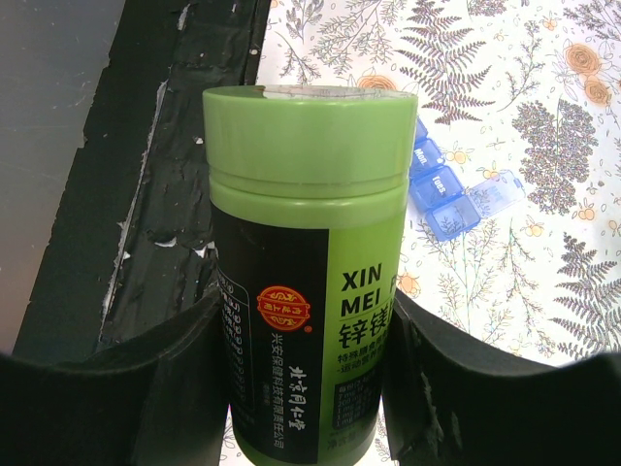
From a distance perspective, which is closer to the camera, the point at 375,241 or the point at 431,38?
the point at 375,241

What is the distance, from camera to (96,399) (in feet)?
0.16

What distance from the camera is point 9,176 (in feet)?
0.98

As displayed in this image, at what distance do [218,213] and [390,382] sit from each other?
73mm

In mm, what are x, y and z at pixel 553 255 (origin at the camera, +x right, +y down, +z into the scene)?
(215, 16, 335)

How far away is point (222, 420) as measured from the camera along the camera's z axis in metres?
0.11

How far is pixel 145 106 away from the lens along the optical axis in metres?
0.33

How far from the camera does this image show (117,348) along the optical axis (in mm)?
82

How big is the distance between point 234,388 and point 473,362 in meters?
0.07

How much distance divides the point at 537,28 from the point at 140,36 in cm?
40.8

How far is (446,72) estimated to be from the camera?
0.38m

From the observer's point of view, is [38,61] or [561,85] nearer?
[38,61]

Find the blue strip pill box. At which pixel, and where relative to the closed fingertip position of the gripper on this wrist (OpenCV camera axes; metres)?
(451, 194), offset (0.117, -0.054, 0.164)

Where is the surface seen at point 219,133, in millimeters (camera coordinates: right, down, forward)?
(-18, -21, 76)

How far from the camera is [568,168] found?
1.188 feet

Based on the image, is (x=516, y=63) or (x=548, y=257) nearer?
(x=548, y=257)

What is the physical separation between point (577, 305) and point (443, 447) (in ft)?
1.07

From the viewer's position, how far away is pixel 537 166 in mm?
359
